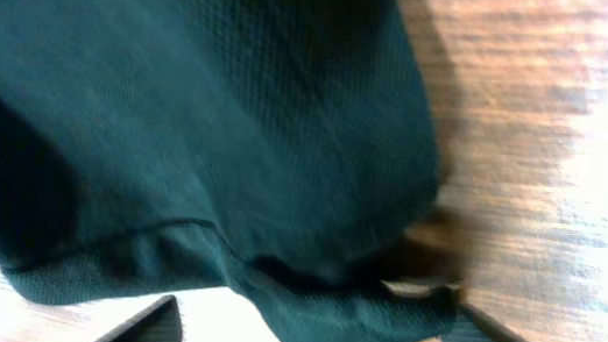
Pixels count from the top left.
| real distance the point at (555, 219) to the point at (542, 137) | 0.019 metres |
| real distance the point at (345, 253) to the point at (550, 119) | 0.040 metres |
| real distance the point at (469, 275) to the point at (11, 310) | 0.253 metres |
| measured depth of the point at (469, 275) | 0.084 metres |
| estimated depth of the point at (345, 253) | 0.069 metres |
